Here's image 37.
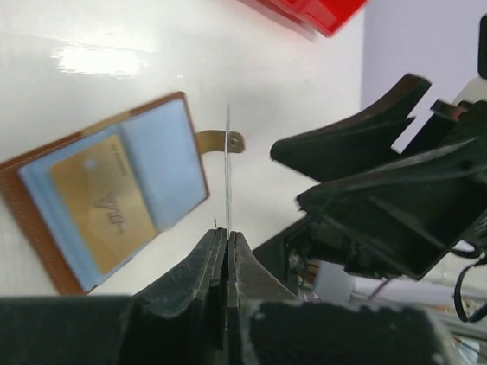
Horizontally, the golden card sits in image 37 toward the left.
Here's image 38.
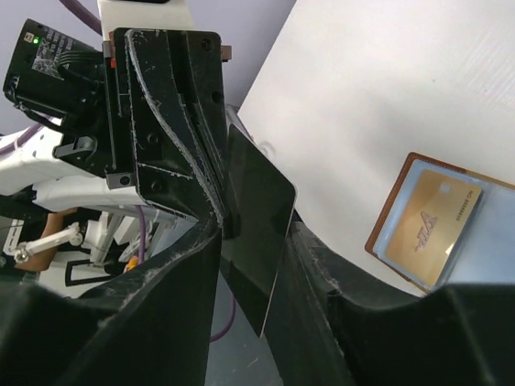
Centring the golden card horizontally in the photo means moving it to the left.
